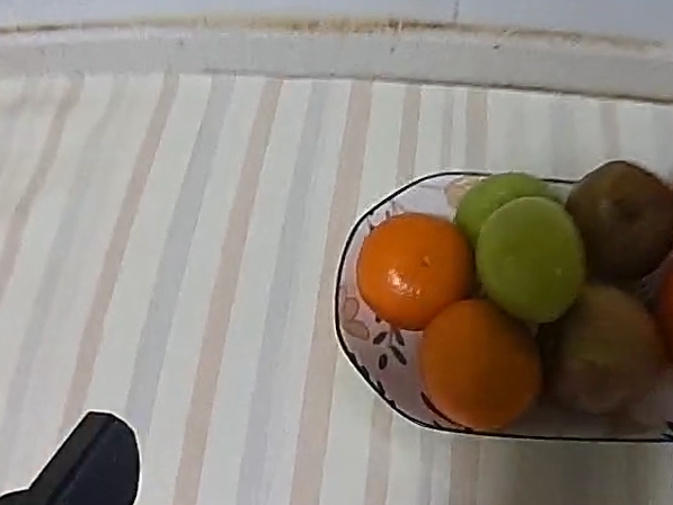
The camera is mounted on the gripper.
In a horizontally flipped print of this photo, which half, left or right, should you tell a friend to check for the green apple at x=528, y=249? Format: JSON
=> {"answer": "left"}
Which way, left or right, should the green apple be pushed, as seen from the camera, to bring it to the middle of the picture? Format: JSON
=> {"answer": "left"}
